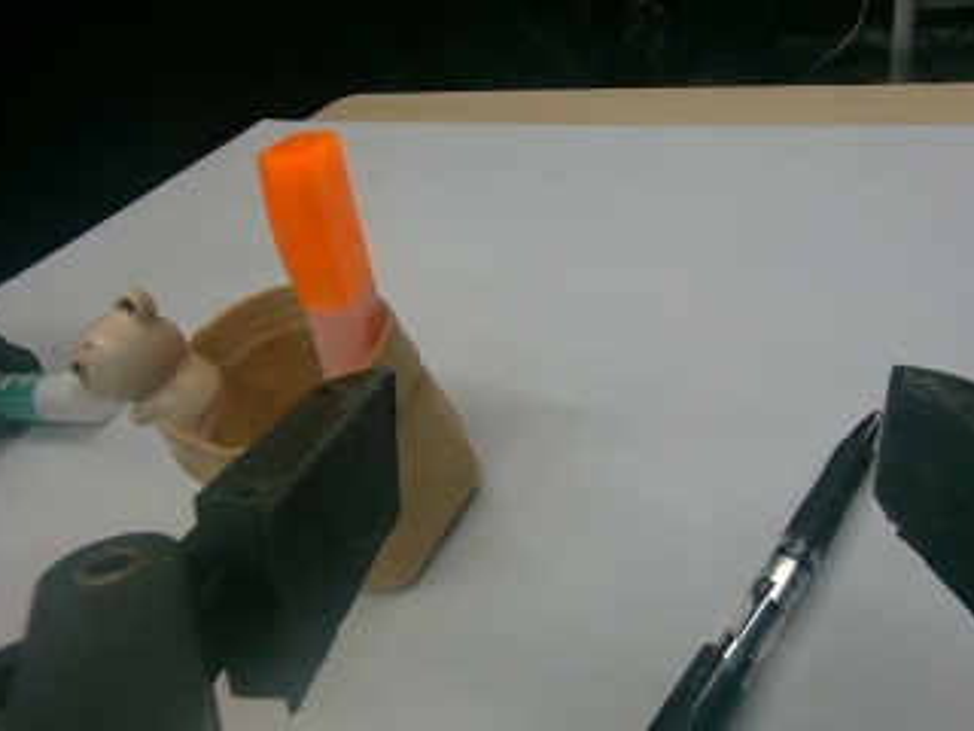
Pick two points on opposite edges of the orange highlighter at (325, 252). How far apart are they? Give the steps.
Actual size: about 2.0 cm
Opposite edges: (283, 264), (362, 243)
Size in the image = sqrt((362 - 283)^2 + (264 - 243)^2) = 82 px
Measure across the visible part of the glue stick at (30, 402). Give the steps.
Actual size: about 2.4 cm
Opposite edges: (30, 373), (30, 421)
Size in the image = 421 - 373 = 48 px
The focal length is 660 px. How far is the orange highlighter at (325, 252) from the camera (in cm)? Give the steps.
Depth = focal length * actual size / size in the image = 660 * 2.0 / 82 = 16.1 cm
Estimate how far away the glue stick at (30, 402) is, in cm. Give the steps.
Depth = focal length * actual size / size in the image = 660 * 2.4 / 48 = 33.0 cm
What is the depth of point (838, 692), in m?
0.157
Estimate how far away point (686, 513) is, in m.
0.204
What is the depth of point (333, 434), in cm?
7.6
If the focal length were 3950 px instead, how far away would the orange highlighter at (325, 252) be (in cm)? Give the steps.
Depth = focal length * actual size / size in the image = 3950 * 2.0 / 82 = 96.3 cm
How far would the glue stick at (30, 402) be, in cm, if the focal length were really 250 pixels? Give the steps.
Depth = focal length * actual size / size in the image = 250 * 2.4 / 48 = 12.5 cm
